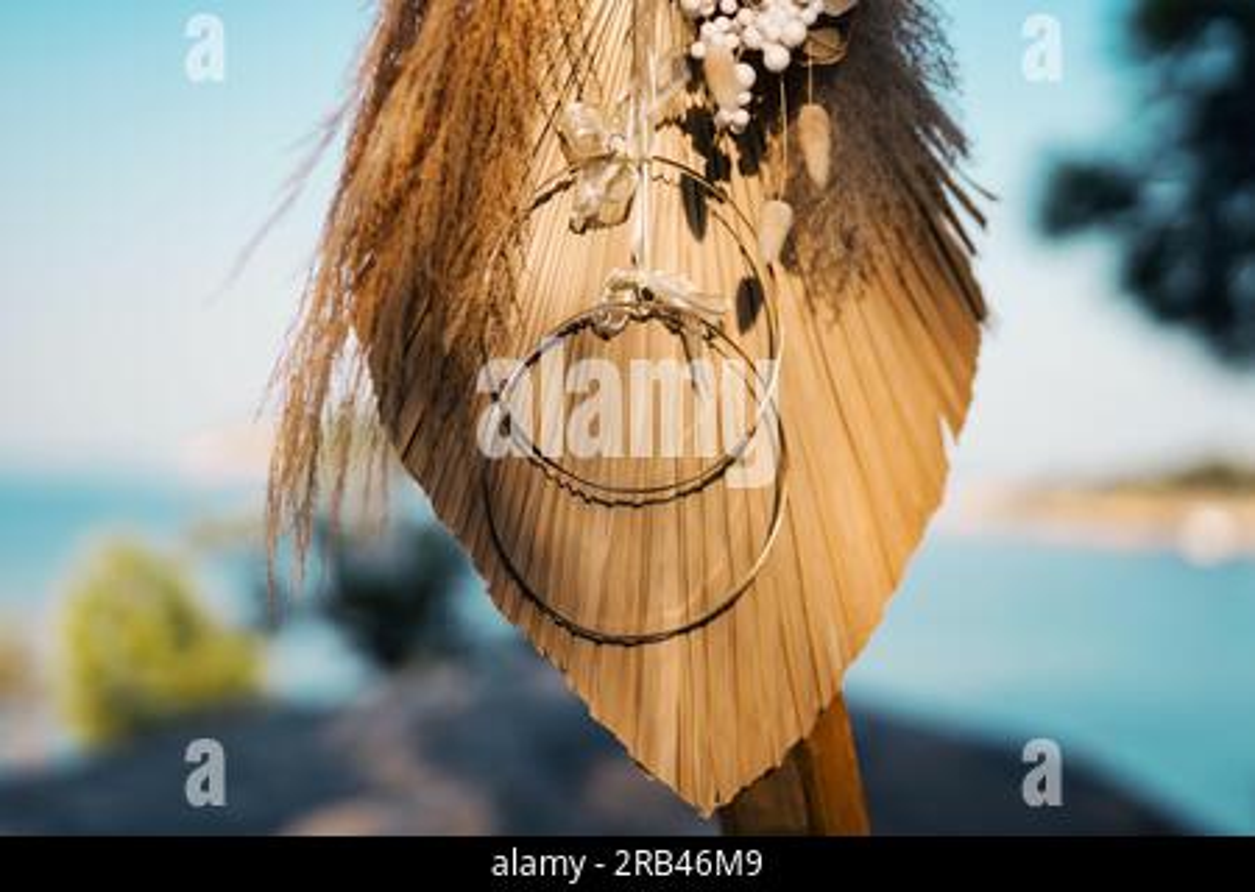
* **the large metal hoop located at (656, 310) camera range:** 1.22 meters
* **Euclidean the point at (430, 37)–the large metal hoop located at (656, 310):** 0.19 meters
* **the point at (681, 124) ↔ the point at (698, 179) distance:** 0.03 meters
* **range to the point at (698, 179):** 1.23 meters
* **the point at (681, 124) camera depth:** 1.23 meters
